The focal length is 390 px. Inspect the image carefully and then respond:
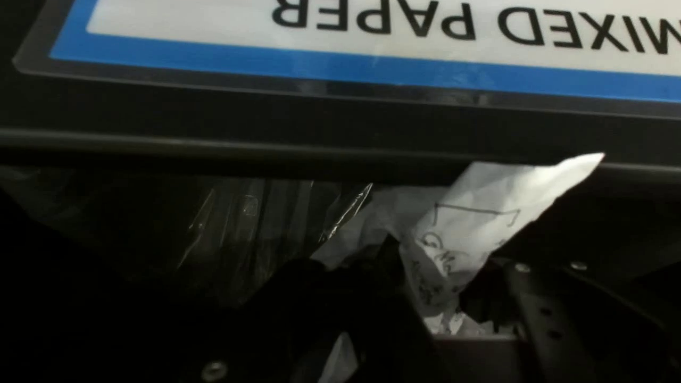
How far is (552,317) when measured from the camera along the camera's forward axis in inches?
3.70

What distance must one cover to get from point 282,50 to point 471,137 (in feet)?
0.204

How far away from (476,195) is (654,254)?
8.93 inches

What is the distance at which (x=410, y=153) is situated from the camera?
10.9 centimetres

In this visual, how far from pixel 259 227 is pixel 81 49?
368 mm

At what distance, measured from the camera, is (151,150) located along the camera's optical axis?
0.106 metres

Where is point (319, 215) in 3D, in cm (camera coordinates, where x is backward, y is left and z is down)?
(-48.8, 2.8, 2.8)

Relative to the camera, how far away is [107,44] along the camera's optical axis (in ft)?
0.372

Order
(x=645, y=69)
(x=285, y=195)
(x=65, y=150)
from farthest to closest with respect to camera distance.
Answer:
(x=285, y=195) > (x=645, y=69) > (x=65, y=150)

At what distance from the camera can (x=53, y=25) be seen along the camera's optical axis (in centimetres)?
11.4

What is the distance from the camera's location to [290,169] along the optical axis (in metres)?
0.114

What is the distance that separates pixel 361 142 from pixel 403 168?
0.57 inches

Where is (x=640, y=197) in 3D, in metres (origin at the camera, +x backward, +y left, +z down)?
(-0.125, -0.096, 0.001)

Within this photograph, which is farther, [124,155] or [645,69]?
[645,69]

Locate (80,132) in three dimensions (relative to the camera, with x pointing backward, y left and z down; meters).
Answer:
(-0.102, 0.069, -0.016)

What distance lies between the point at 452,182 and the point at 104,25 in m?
0.113

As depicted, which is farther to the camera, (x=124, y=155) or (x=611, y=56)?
(x=611, y=56)

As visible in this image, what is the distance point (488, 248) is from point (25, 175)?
0.192 m

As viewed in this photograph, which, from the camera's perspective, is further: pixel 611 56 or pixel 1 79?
pixel 611 56

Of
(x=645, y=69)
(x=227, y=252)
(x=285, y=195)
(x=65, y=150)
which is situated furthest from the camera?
(x=285, y=195)

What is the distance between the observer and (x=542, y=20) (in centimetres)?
13.4

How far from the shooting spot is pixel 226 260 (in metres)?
0.435

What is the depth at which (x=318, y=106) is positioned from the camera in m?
0.112
